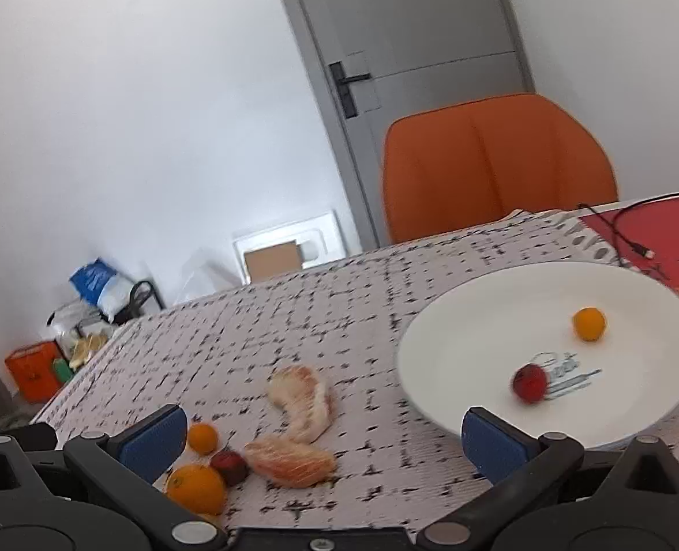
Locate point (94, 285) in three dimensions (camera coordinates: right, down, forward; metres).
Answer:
(-1.136, 0.027, 1.772)

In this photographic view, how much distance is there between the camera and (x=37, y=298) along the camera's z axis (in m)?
2.03

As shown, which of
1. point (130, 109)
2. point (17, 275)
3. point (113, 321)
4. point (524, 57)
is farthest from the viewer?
point (17, 275)

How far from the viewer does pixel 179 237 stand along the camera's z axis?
1.89 meters

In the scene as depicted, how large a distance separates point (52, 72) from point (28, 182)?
1.953ft

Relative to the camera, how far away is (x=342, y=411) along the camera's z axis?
29.8 centimetres

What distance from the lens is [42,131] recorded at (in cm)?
169.0

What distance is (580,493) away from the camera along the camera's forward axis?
72 mm

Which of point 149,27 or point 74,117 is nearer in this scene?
point 149,27

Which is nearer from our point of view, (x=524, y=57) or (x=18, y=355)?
(x=524, y=57)

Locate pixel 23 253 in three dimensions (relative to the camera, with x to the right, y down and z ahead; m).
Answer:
(-1.752, -0.160, 1.932)

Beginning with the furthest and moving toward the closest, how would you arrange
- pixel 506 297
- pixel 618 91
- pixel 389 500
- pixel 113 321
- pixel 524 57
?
pixel 113 321
pixel 524 57
pixel 618 91
pixel 506 297
pixel 389 500

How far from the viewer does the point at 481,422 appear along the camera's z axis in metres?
0.10

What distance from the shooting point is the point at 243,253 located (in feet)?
6.09

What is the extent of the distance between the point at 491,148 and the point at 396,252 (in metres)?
0.40

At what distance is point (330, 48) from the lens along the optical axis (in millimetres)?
1541

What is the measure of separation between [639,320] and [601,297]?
0.04 meters

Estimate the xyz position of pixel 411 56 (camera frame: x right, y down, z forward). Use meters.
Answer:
(0.291, -0.874, 1.543)

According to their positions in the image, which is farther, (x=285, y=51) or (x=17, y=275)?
(x=17, y=275)

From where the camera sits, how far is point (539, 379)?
0.23m

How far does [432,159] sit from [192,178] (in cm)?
131.8

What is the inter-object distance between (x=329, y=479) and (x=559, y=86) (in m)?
1.57

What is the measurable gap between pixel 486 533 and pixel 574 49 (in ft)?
4.90
